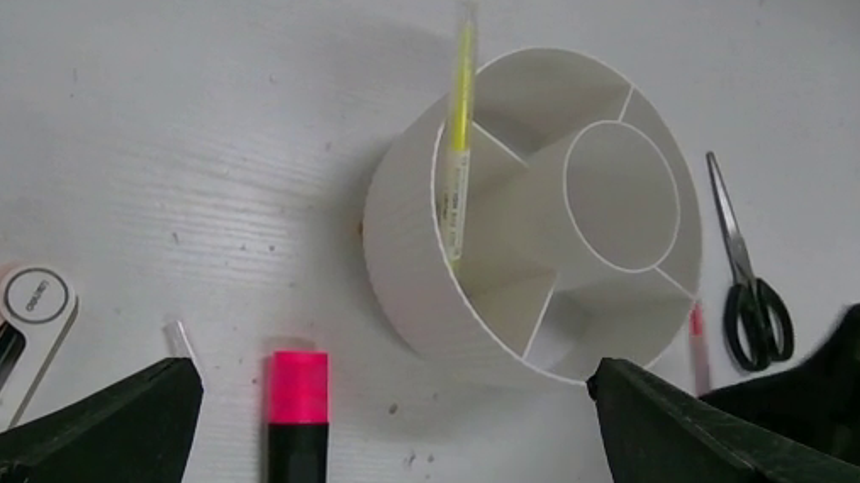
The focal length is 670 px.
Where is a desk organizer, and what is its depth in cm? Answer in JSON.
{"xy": [577, 273], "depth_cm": 26.5}
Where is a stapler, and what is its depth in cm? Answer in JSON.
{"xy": [7, 331], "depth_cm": 24.1}
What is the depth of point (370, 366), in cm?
32.7
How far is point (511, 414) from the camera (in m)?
0.36
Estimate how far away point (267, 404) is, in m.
0.30
